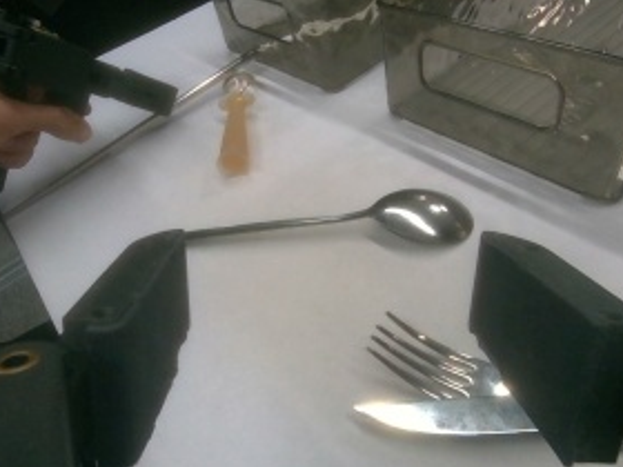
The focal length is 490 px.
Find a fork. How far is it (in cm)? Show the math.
Pixel: (448, 374)
Opposite edges: (374, 336), (491, 395)
Size in the image = √((491 - 374)² + (395 - 336)²) = 131 px
Physical size ≈ 5.1 cm
Distance = focal length · physical size / size in the image = 490 · 5.1 / 131 = 19.1 cm
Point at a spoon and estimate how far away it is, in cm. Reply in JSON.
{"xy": [423, 214], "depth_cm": 25.1}
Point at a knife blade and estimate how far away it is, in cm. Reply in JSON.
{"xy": [486, 414], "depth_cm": 17.7}
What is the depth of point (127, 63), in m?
0.477
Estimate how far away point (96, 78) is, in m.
0.314
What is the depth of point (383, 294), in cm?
22.9
